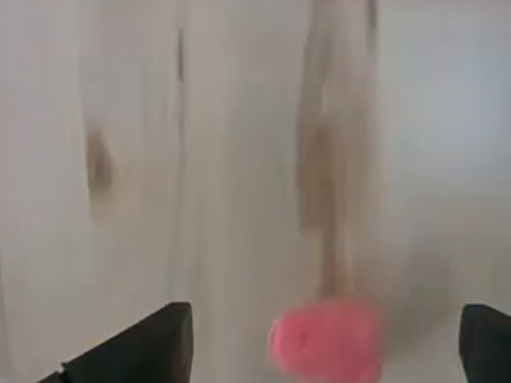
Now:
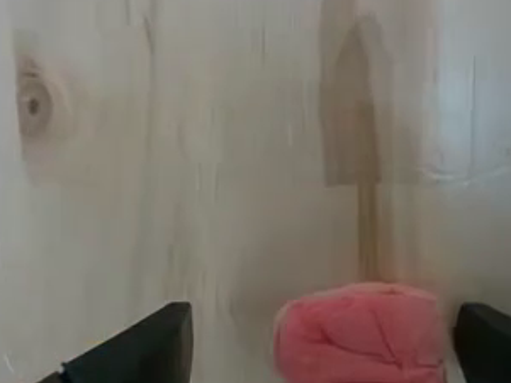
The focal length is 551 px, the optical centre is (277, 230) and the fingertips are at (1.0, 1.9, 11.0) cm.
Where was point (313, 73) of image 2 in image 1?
[292, 156]
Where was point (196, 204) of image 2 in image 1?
[211, 243]
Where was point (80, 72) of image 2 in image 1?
[131, 145]
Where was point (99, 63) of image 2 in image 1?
[144, 139]
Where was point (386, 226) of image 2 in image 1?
[341, 259]
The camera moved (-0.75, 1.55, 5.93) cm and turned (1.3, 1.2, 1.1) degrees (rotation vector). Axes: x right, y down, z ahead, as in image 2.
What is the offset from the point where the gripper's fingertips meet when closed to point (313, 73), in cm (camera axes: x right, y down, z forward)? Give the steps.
Match in image 1: (292, 156)
Lens distortion: small
Without the rotation = (292, 156) rotated by (-1.3, -1.2, -1.1) degrees = (279, 169)
Shift in y = 169 - 73 = 96 px
Pixels from centre = 169 - 230 = -61 px
Depth = (focal length * move down - pixels from centre * move ahead) / shift = (551 * 1.55 - (-61) * 5.93) / 96 = (854.05 - (-361.73)) / 96 = 1215.78 / 96 = 12.7 cm
Right of the camera = (x - centre x) * depth / focal length = (313 - 277) * 12.7 / 551 = 0.8 cm
Down from the camera = (y - centre y) * depth / focal length = (73 - 230) * 12.7 / 551 = -3.6 cm
Offset = (right, down, depth) - fingertips = (0.8, -3.6, 12.7) - (1.0, 1.9, 11.0) = (-0.2, -5.5, 1.7) cm
Between the fingers? no
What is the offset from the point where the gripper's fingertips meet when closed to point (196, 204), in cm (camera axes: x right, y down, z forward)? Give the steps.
Match in image 1: (211, 243)
Lens distortion: small
Without the rotation = (211, 243) rotated by (-1.3, -1.2, -1.1) degrees = (200, 257)
Shift in y = 257 - 204 = 53 px
Pixels from centre = 257 - 230 = 27 px
Depth = (focal length * move down - pixels from centre * move ahead) / shift = (551 * 1.55 - 27 * 5.93) / 53 = (854.05 - 160.11) / 53 = 693.94 / 53 = 13.1 cm
Right of the camera = (x - centre x) * depth / focal length = (196 - 277) * 13.1 / 551 = -1.9 cm
Down from the camera = (y - centre y) * depth / focal length = (204 - 230) * 13.1 / 551 = -0.6 cm
Offset = (right, down, depth) - fingertips = (-1.9, -0.6, 13.1) - (1.0, 1.9, 11.0) = (-2.9, -2.5, 2.1) cm
Between the fingers? no
